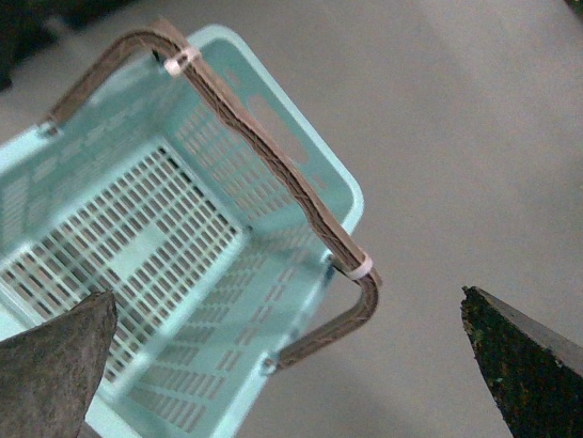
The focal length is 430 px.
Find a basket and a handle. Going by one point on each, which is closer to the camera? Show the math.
Basket: pixel (138, 197), depth: about 56.4 cm
Handle: pixel (161, 38), depth: about 28.1 cm
Depths: 28.1 < 56.4
Answer: handle
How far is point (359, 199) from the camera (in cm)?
51.7
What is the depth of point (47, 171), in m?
0.373
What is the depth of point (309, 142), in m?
0.511
